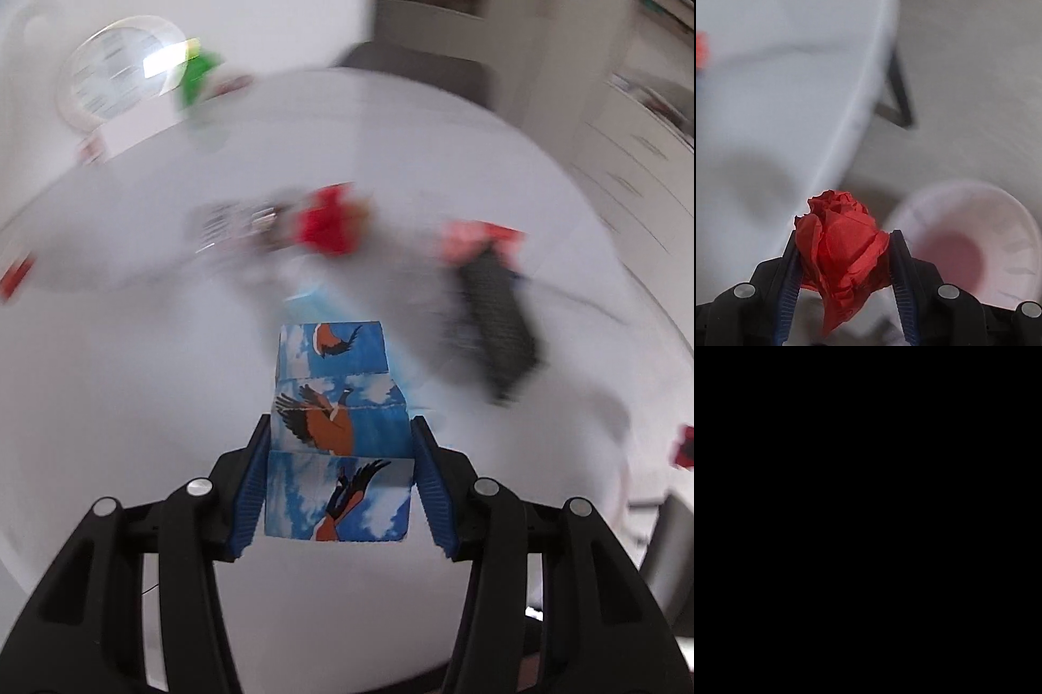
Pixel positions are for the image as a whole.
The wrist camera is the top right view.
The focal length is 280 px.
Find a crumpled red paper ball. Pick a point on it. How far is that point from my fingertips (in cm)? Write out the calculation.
Where the fingertips would meet: at (848, 246), depth: about 12.9 cm
Crumpled red paper ball: at (844, 243), depth: about 10.6 cm
Forward = object depth - fingertip depth = 10.6 - 12.9 = -2.3 cm
Right of the fingertips: about -0.2 cm
Down from the fingertips: about -0.8 cm
Total distance = sqrt(forward^2 + right^2 + down^2) = sqrt((-2.3)^2 + (-0.2)^2 + (-0.8)^2) = 2.4 cm
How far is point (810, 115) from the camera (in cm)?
23.6
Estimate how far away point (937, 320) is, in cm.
6.9
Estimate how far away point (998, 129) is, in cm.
96.1
